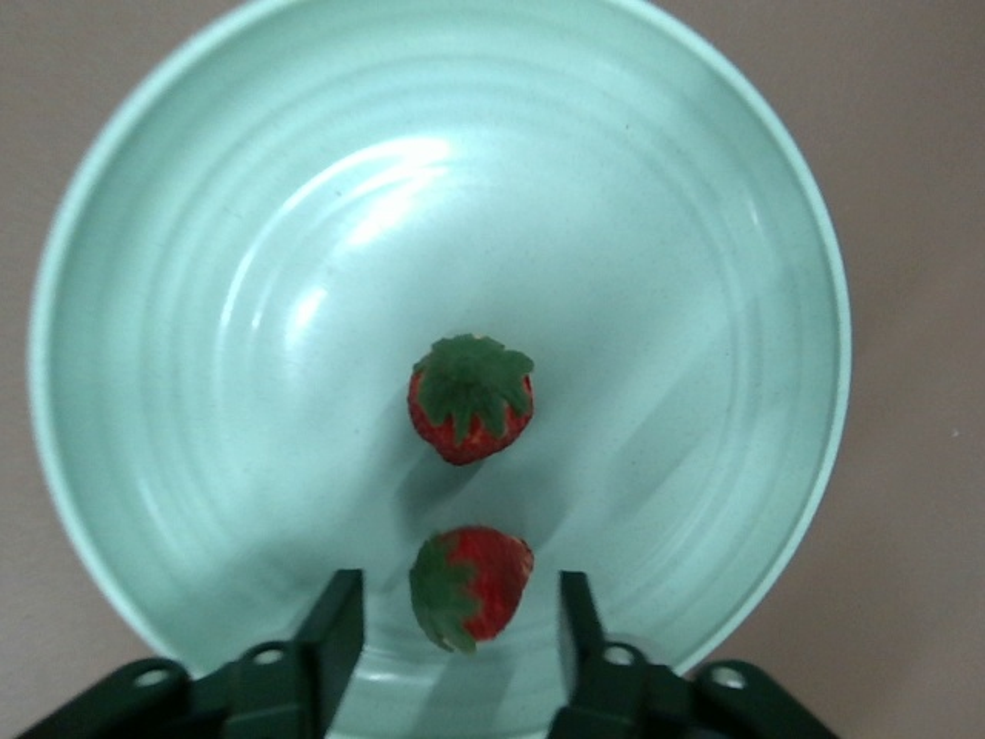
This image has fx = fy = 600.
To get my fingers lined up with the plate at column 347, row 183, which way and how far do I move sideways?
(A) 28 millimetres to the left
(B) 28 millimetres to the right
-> (A) 28 millimetres to the left
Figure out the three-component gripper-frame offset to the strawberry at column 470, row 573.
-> 3 millimetres to the right, then 13 millimetres up, then 11 millimetres back
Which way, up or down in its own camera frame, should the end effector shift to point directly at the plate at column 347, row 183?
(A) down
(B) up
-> (B) up
